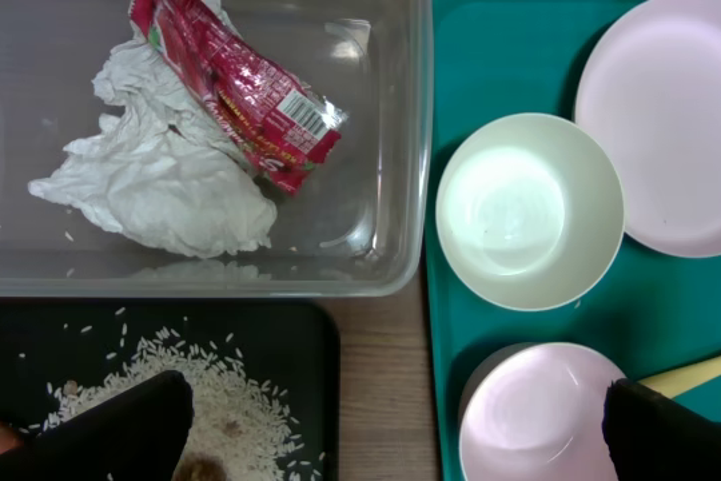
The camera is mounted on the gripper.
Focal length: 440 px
the red snack wrapper offset from the jaw tips along pointing direction ... 19.6 centimetres
L/R of the red snack wrapper w.r.t. gripper ... left
EE-frame vertical error the red snack wrapper ... up: 2.4 centimetres
